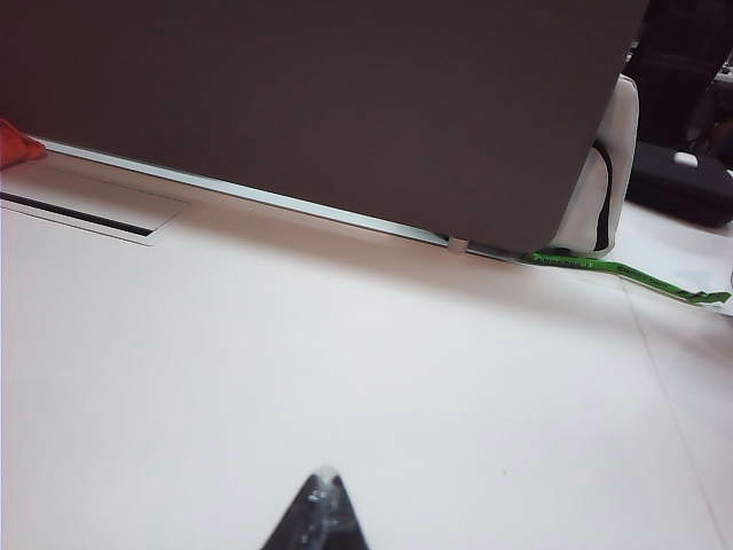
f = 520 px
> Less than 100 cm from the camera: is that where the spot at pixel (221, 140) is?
Yes
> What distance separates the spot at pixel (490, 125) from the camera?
53.2 cm
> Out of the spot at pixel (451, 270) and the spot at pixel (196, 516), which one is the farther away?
The spot at pixel (451, 270)
